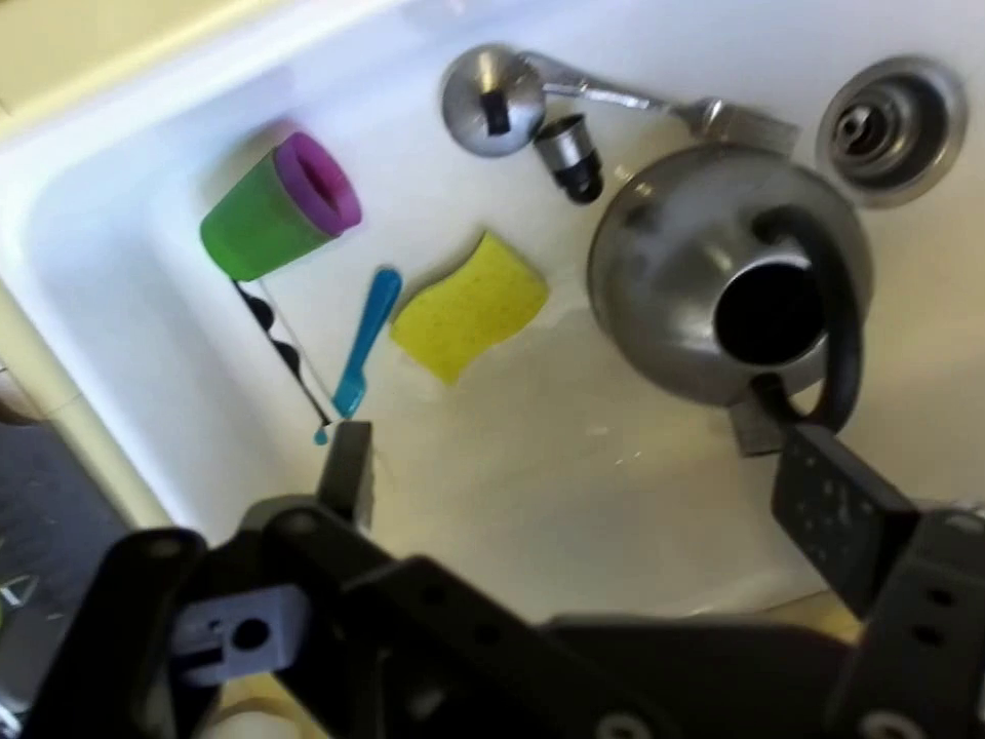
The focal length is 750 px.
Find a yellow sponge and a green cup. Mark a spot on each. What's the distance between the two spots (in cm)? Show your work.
Yellow sponge: at (472, 308), depth ≈ 58.5 cm
Green cup: at (249, 221), depth ≈ 50.7 cm
Gap across the image ≈ 16.3 cm
Depth gap = 58.5 - 50.7 = 7.8 cm
Distance = √(gap across the image² + depth gap²) = √(16.3² + 7.8²) = 18.1 cm
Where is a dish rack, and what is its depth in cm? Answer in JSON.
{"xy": [68, 487], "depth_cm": 45.2}
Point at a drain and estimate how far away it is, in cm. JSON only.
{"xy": [893, 127], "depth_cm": 56.9}
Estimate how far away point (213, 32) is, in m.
0.37
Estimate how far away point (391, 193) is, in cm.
56.0
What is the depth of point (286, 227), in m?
0.50
